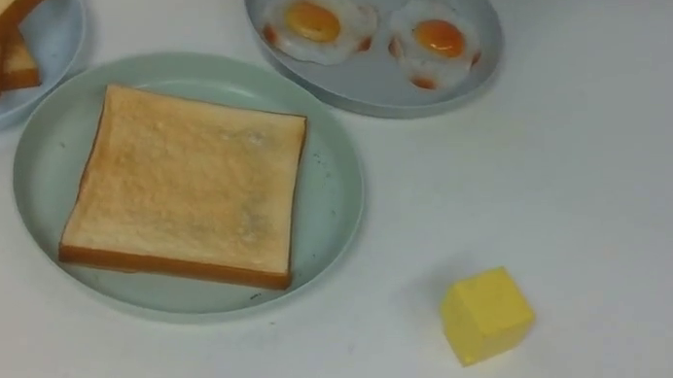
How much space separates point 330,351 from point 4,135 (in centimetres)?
21.9

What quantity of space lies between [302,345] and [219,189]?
96mm

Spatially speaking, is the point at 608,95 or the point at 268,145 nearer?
the point at 268,145

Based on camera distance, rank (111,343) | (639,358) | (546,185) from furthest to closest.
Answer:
1. (546,185)
2. (639,358)
3. (111,343)

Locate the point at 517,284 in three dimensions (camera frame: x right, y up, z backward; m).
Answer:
(0.106, -0.056, -0.507)

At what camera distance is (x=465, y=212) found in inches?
21.02

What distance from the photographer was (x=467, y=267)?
0.507 metres

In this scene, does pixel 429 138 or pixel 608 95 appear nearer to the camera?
pixel 429 138

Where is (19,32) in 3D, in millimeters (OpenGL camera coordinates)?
(-185, 92, -533)

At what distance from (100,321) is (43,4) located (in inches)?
8.98

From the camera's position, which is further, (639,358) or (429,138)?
(429,138)

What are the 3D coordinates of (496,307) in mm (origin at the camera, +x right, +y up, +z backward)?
(83, -61, -450)

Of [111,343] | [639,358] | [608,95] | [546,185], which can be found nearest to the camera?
[111,343]

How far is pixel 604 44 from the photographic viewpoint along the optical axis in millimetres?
671

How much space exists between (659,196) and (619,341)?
0.127 m

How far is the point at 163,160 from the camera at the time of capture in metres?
0.487

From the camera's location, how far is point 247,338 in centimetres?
45.3

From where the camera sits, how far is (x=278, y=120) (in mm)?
522

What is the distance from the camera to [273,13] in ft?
1.984

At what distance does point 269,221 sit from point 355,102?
0.403 ft

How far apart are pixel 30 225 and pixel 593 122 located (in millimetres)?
373

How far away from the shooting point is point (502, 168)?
1.850 ft

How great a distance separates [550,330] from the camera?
1.610ft
